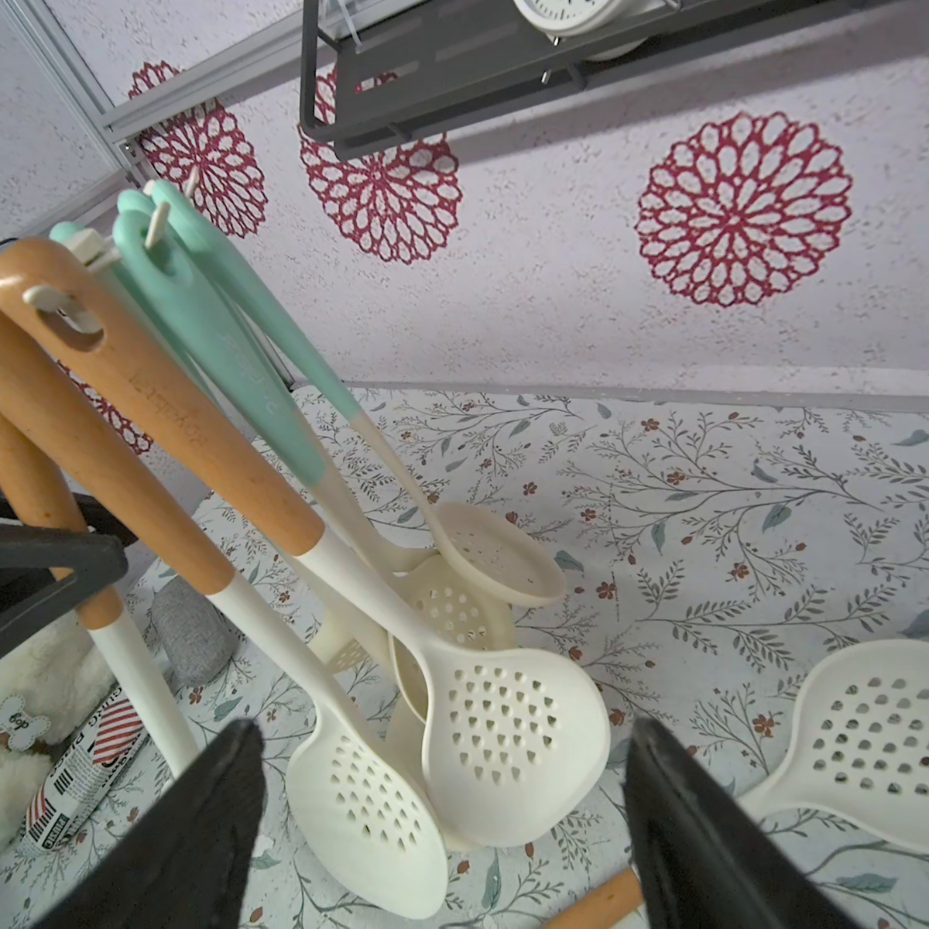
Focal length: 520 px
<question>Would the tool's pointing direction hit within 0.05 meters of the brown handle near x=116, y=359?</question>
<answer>no</answer>
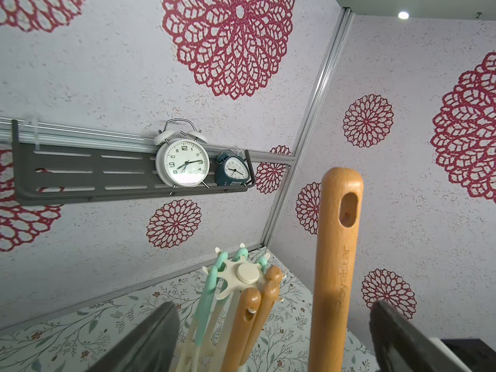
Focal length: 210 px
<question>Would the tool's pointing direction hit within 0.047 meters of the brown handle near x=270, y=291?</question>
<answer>no</answer>
